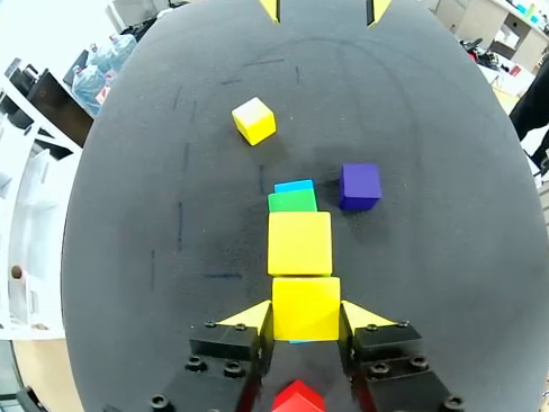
[request] Give the depth of point <233, 370> relative to the camera.
[reply] ~62 millimetres.
[request] I'm trying to figure out if point <158, 121> or point <158, 343> is closer to the camera. Which?
[reply] Point <158, 343>.
[request] How far apart, point to point, are point <376, 329> and point <158, 343>?
[reply] ~211 millimetres.
[request] Need the farther of point <277, 404> and point <339, 123> from the camera.
[reply] Point <339, 123>.
[request] Distance, point <339, 123> to point <277, 404>?
[reply] ~273 millimetres.
[request] If you measured from the camera, would point <318, 193> or point <376, 329> be closer?
[reply] Point <376, 329>.
[request] Between point <158, 121> and point <233, 370>, how far is it?
[reply] ~302 millimetres.
